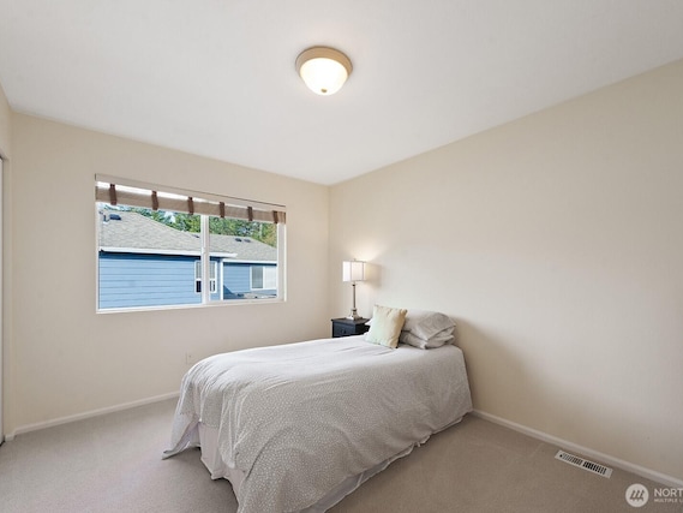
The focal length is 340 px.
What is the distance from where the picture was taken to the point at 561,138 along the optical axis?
2487mm

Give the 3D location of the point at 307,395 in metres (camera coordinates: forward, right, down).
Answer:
(1.89, -0.18, 0.77)

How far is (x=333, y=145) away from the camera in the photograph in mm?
3341

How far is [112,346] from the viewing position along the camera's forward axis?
10.3 ft

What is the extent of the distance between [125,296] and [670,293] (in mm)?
4242

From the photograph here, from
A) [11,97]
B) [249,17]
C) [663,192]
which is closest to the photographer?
[249,17]

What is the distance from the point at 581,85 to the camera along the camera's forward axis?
7.43 feet

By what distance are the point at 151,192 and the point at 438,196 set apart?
2.79 metres

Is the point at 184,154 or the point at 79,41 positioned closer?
the point at 79,41

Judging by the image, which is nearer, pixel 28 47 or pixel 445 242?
pixel 28 47

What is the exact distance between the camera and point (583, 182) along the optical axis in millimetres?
2369

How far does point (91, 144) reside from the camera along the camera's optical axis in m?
3.06

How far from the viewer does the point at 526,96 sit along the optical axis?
240 centimetres

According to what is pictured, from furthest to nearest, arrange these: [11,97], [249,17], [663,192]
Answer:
[11,97]
[663,192]
[249,17]

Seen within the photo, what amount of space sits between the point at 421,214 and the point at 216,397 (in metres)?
2.46

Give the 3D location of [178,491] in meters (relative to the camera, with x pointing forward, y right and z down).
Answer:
(2.00, -0.93, 1.35)

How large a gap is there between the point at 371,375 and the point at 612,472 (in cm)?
163

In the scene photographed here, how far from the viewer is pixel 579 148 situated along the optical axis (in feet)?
7.86

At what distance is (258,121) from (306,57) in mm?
1023

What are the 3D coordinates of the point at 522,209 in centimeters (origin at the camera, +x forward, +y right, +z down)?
(270, 146, -38)

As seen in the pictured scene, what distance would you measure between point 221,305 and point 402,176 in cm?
243

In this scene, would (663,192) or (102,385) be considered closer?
(663,192)

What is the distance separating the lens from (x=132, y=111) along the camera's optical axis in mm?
2696
